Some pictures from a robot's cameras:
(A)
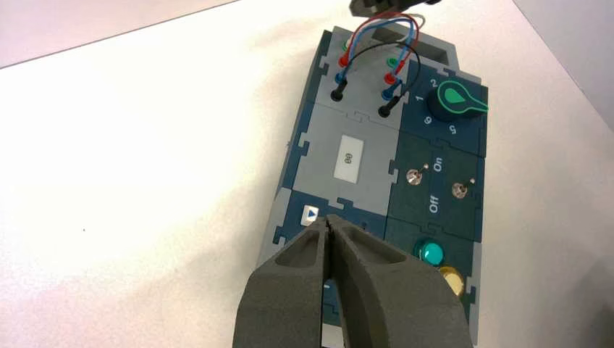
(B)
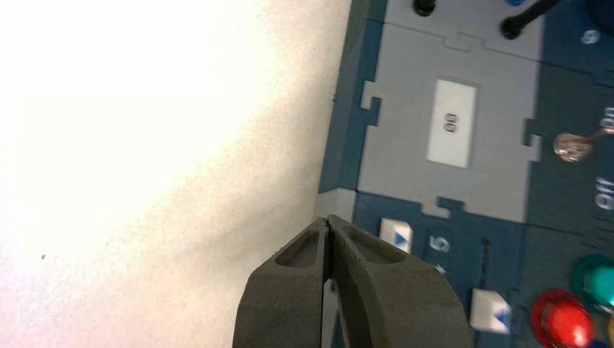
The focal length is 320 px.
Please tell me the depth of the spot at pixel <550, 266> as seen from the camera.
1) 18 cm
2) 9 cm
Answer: 1
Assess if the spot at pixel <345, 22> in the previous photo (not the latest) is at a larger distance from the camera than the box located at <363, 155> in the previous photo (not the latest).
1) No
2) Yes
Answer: 2
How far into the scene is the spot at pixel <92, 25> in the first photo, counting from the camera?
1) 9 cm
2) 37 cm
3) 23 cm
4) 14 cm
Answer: 2
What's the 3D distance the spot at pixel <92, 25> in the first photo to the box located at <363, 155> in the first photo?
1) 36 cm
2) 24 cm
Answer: 1
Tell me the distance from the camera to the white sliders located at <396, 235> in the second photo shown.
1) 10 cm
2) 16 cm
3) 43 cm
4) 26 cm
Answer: 2
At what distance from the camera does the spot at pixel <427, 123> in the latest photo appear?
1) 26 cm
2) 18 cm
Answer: 2
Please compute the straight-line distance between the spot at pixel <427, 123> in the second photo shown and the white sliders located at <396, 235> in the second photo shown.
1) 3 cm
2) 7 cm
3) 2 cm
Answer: 2
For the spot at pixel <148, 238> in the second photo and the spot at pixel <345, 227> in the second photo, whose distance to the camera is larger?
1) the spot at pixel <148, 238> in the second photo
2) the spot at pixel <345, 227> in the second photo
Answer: 1
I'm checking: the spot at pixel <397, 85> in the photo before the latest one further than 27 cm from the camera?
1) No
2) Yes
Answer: 2
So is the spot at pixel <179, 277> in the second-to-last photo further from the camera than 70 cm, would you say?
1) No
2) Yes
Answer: 1
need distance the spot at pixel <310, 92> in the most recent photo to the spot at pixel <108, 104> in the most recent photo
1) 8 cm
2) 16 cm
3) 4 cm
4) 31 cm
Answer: 2
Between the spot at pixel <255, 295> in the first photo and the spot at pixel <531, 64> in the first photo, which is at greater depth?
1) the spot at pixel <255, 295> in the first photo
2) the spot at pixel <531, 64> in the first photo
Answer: 2
